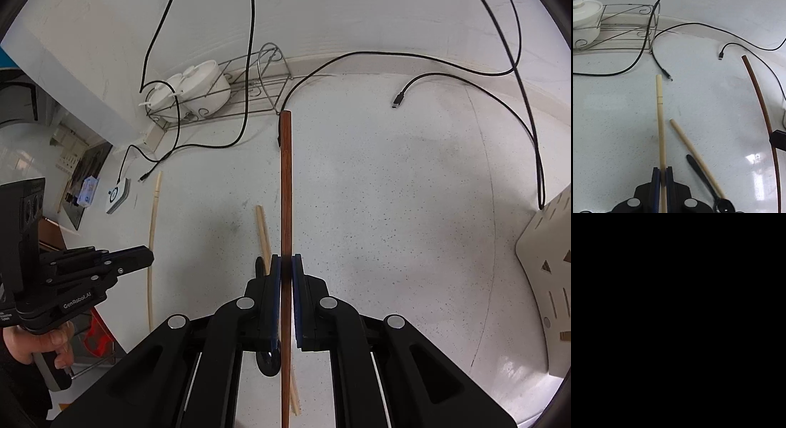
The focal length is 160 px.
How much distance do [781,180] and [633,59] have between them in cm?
40.1

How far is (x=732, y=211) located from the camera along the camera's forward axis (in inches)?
7.72

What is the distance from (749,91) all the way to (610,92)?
30.0 centimetres

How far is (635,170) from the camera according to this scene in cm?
20.1

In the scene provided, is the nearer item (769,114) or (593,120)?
(593,120)

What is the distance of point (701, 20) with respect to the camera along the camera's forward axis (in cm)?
35.8

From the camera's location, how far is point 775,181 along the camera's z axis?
25.9 centimetres

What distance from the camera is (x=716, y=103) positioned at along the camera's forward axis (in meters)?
0.29

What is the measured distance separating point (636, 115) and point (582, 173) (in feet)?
0.40

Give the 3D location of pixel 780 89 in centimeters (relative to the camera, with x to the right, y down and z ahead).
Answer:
(32.0, -6.8, 42.6)

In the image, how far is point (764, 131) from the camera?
30.7 cm

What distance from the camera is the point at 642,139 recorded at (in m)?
0.23

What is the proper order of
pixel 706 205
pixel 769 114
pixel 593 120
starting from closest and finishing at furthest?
pixel 706 205 < pixel 593 120 < pixel 769 114

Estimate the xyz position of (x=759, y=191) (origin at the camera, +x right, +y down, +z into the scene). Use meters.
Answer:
(0.156, 0.149, 0.236)

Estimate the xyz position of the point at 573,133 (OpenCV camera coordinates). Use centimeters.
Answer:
(-16.0, 3.4, 19.5)

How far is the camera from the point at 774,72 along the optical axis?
1.520 feet

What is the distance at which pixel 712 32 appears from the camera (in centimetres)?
38.6

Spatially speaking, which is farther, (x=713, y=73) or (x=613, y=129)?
(x=713, y=73)

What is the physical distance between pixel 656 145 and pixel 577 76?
0.19 metres

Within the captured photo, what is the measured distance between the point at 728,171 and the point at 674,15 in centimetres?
35.5

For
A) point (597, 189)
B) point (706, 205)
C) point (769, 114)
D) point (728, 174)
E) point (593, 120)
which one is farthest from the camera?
point (769, 114)

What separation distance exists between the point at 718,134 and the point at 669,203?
204 mm
